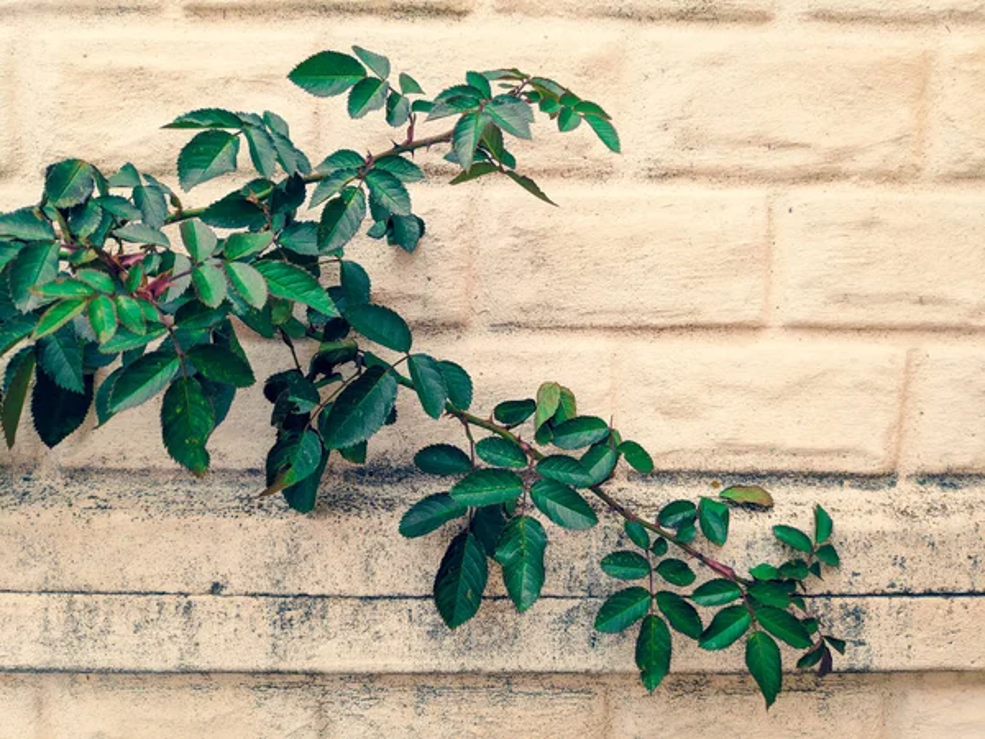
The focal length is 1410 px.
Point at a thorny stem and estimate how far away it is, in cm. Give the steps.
Location: (609, 501)
Opposite edges: (448, 409), (747, 583)
Size in the image = sqrt((747 - 448)^2 + (583 - 409)^2) = 346 px
Actual size: about 21.2 cm
Depth = focal length * actual size / size in the image = 1410 * 21.2 / 346 = 86.4 cm
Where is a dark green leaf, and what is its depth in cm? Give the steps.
Location: (462, 580)
Opposite edges: (452, 628), (470, 532)
Size in the image = sqrt((470 - 452)^2 + (628 - 532)^2) = 98 px
Actual size: about 5.7 cm
Depth = focal length * actual size / size in the image = 1410 * 5.7 / 98 = 82.0 cm
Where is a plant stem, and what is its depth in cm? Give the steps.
Location: (322, 176)
Opposite edges: (164, 222), (450, 133)
Size in the image = sqrt((450 - 164)^2 + (222 - 133)^2) = 300 px
Actual size: about 17.1 cm
Depth = focal length * actual size / size in the image = 1410 * 17.1 / 300 = 80.4 cm
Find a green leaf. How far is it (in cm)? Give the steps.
Location: (522, 560)
Opposite edges: (522, 516), (522, 611)
Size in the image = 611 - 516 = 95 px
Actual size: about 5.4 cm
Depth = focal length * actual size / size in the image = 1410 * 5.4 / 95 = 80.1 cm
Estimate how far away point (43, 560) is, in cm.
88.5
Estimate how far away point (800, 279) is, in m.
0.911
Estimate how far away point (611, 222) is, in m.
0.906
